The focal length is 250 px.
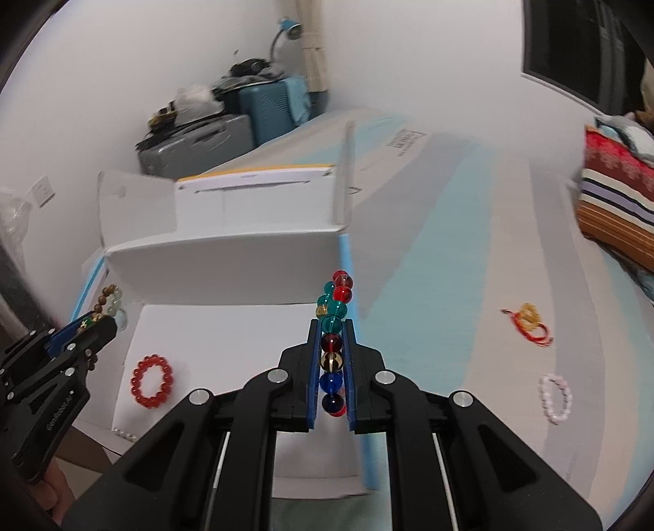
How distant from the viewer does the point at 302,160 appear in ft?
2.46

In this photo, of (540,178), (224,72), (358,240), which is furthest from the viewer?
(224,72)

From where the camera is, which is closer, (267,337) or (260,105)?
(267,337)

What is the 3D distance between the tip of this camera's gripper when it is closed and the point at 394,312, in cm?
21.4

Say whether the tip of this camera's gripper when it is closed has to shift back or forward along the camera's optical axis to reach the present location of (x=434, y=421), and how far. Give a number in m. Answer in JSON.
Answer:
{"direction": "back", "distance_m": 0.070}

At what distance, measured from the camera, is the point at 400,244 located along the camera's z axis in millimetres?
436

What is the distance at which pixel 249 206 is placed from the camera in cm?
46.1

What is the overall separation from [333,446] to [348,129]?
3.280ft

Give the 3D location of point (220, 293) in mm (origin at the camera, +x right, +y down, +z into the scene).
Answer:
(-151, 35, 311)

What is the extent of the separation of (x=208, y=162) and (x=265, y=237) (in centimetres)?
75.2

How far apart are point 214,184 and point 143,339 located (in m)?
0.32

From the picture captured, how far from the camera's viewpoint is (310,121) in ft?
3.46

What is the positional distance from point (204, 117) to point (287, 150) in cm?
37.7

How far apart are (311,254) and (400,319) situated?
0.476 feet

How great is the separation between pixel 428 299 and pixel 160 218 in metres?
0.49

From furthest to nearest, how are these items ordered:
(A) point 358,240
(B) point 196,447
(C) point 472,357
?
(A) point 358,240 → (C) point 472,357 → (B) point 196,447

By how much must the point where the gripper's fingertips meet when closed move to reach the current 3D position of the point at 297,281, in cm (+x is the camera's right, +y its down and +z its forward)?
(-4.5, -1.9, 17.1)

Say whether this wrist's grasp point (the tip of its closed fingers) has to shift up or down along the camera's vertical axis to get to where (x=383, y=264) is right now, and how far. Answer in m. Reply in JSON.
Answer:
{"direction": "up", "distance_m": 0.039}

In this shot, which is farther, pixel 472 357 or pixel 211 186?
pixel 211 186

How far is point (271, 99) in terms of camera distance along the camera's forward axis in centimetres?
89.6

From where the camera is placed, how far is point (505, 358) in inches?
10.30

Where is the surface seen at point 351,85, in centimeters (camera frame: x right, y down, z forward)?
(8.9, -92.3, 103.8)

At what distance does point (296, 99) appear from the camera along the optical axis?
99.6 centimetres

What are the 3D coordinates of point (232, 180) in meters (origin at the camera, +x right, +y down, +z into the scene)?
(-0.200, -0.168, 0.446)

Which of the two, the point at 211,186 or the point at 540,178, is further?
the point at 540,178

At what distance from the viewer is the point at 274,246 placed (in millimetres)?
261

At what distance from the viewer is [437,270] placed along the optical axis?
385 millimetres
